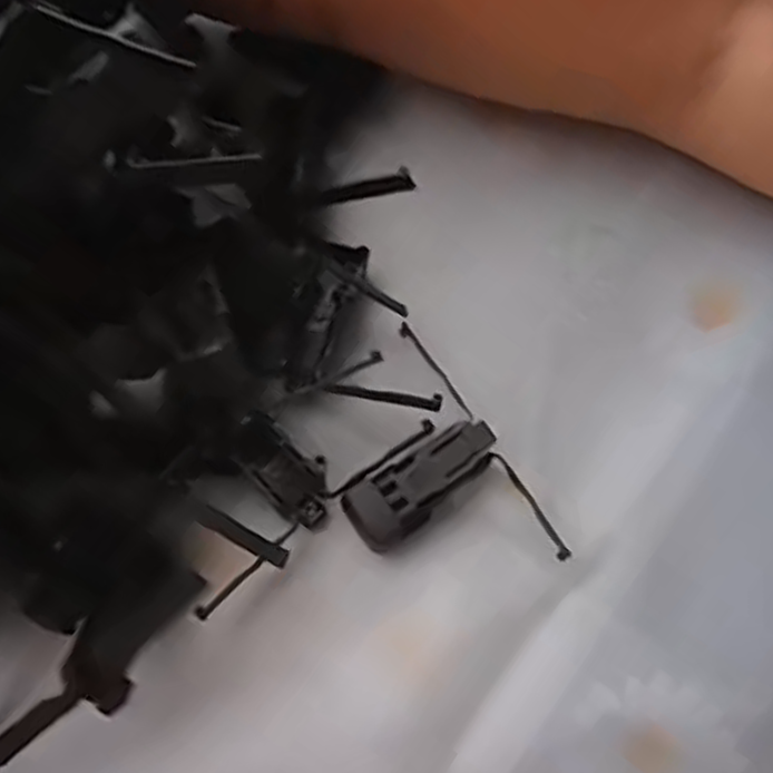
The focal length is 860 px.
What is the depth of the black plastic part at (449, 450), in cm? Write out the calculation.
Endpoints: (402, 321), (562, 562)
Real size ≈ 8.6 cm
Size in pixels = √((562 − 402)² + (562 − 321)²) = 289 px
Distance = focal length × real size ÷ size in pixels = 860 × 8.6 ÷ 289 = 25.6 cm
